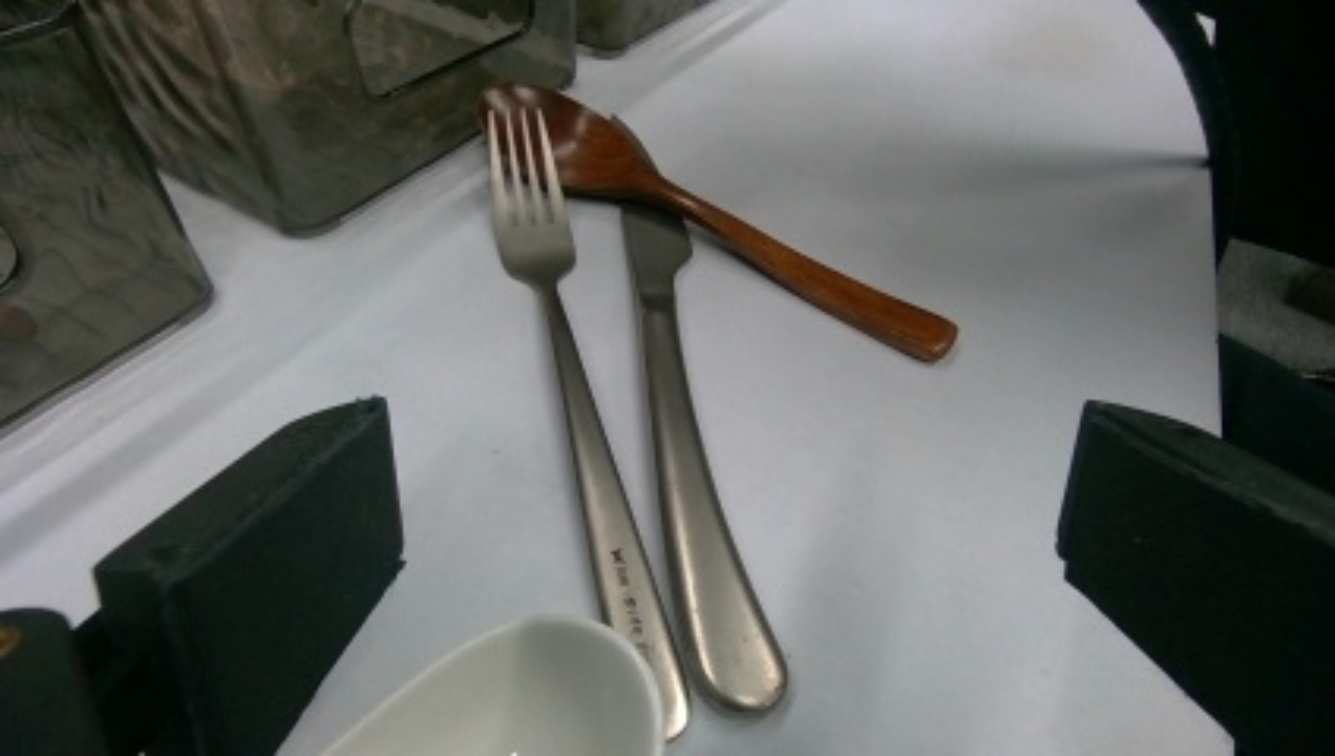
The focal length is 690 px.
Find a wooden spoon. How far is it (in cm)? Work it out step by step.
Location: (741, 237)
Opposite edges: (552, 137), (956, 329)
Size in pixels = sqrt((956 - 552)^2 + (329 - 137)^2) = 447 px
Actual size ≈ 14.8 cm
Depth = focal length * actual size / size in pixels = 690 * 14.8 / 447 = 22.8 cm
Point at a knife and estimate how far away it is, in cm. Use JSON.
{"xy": [678, 474], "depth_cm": 16.3}
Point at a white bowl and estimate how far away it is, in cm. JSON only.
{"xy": [521, 694], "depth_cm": 12.0}
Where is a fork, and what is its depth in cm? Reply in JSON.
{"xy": [574, 411], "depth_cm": 17.3}
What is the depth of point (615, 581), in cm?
14.4
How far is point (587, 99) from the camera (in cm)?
29.2
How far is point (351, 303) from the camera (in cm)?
19.7
